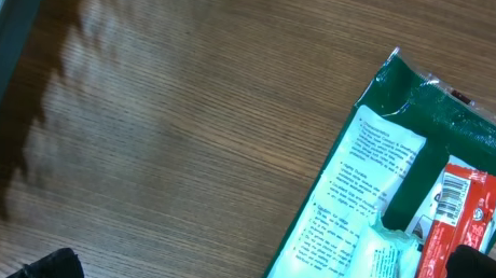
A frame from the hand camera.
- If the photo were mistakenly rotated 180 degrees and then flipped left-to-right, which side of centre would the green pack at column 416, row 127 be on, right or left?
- Right
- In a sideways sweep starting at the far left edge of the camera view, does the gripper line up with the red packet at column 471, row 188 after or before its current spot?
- After
